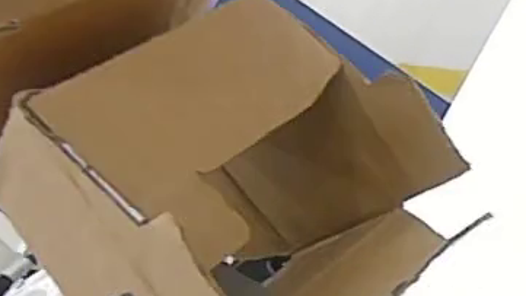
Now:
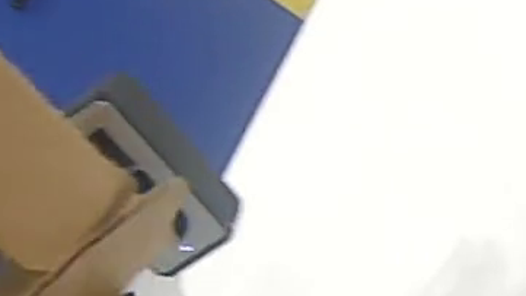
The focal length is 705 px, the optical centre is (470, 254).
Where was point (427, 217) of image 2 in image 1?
out of view
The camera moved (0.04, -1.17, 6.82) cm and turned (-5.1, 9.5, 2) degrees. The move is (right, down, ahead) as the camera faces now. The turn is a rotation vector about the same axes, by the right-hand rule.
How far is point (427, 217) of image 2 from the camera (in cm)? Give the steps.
Same point in image 1: out of view, so can't triangulate
Depth by eye ≈ 45.7 cm
